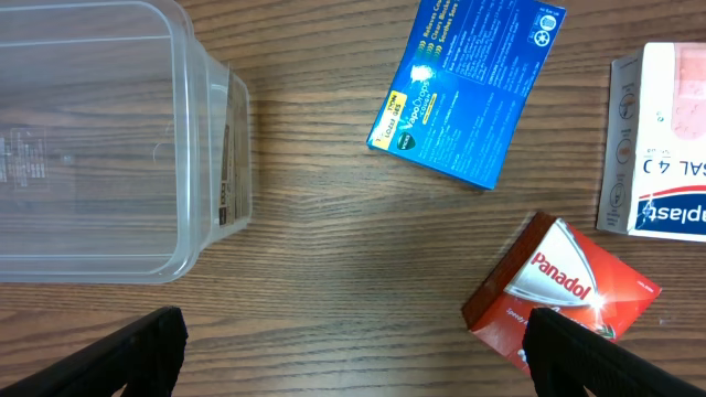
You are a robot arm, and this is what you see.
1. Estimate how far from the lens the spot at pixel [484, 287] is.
24.1 cm
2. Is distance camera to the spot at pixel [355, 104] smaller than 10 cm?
no
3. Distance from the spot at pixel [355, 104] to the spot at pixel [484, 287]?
15.3 cm
